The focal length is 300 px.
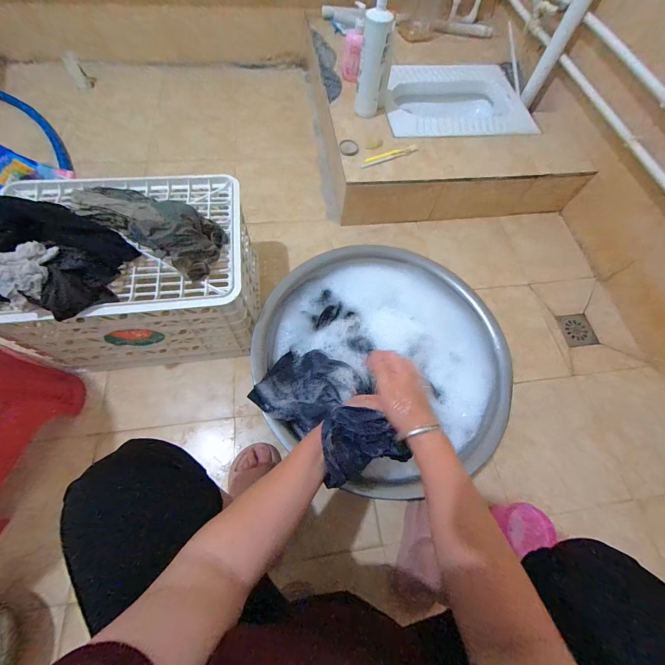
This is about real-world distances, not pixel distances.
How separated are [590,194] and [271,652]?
55.10 inches

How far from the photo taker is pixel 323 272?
2.404ft

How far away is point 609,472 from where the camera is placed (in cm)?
75.0

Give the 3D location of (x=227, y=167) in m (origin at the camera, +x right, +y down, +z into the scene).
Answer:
(-0.385, -0.610, 1.102)

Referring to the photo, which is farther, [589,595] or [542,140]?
[542,140]

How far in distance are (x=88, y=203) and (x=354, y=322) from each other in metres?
0.570

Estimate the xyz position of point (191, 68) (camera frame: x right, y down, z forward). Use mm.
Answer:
(-661, -1244, 1409)

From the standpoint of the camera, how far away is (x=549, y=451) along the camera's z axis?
2.478 ft

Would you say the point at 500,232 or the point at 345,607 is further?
the point at 500,232

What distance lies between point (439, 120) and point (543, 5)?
574mm

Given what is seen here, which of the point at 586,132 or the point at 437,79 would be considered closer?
the point at 586,132

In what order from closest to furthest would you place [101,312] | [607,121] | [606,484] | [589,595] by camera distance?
1. [589,595]
2. [101,312]
3. [606,484]
4. [607,121]

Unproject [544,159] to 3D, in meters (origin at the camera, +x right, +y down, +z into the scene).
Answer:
(0.688, -0.560, 0.962)

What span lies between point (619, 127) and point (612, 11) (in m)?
0.403

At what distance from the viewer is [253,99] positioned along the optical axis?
1318 mm

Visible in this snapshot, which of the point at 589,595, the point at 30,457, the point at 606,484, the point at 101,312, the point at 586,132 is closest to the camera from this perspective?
the point at 589,595

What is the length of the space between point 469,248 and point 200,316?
877mm

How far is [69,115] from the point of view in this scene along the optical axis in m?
1.119

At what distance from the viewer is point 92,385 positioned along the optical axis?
730 millimetres

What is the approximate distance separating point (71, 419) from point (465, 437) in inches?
35.25

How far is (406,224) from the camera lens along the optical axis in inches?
40.39

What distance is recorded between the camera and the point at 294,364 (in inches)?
25.88

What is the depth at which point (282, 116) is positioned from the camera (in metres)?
1.258
